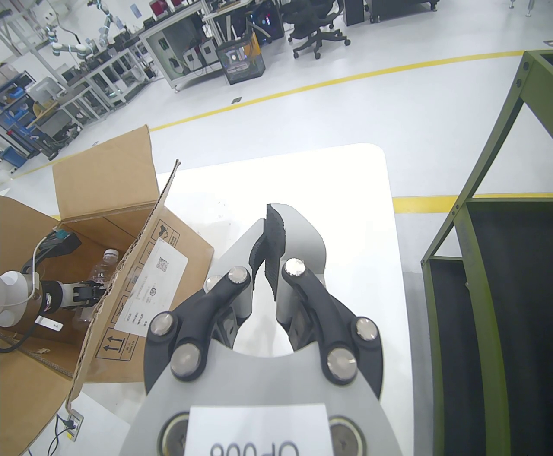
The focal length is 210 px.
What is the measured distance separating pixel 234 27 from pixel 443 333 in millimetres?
3592

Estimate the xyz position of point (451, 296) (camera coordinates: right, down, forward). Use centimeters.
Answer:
(63.0, 26.0, 66.3)

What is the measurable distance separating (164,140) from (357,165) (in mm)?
2798

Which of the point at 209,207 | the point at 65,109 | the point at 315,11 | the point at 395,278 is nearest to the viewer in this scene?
the point at 395,278

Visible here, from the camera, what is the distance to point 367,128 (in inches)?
60.46

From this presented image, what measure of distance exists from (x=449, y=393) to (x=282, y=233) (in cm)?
81.9

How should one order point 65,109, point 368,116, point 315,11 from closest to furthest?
point 368,116
point 315,11
point 65,109

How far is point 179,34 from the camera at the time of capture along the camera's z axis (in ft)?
9.266

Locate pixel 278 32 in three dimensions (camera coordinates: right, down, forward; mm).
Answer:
(180, -3035, 3168)

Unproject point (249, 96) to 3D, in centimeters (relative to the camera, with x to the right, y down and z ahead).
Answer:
(-23.2, -157.9, 257.9)

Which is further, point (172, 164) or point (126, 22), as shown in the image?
point (126, 22)

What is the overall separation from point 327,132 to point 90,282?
5.695 feet

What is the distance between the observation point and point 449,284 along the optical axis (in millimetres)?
686

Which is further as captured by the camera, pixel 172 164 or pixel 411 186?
pixel 172 164

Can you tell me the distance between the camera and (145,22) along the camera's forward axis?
276.4cm

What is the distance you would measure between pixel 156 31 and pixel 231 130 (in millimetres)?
2120

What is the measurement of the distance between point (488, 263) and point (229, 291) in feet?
1.979

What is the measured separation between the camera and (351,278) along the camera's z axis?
34.1cm

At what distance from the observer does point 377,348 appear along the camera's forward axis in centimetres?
6.3

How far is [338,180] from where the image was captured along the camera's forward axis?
18.65 inches

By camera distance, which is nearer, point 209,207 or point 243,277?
point 243,277

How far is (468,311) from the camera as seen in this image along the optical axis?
2.034 feet

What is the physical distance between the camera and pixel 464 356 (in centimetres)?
55.8
